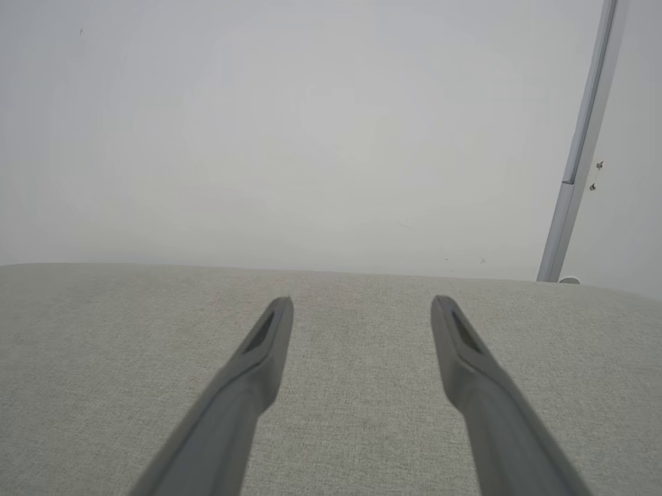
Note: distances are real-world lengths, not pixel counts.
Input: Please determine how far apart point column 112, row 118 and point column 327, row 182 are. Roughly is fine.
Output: around 0.39 m
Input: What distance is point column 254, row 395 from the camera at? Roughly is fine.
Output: around 0.08 m
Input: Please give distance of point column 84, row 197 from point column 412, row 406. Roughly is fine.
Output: around 0.72 m
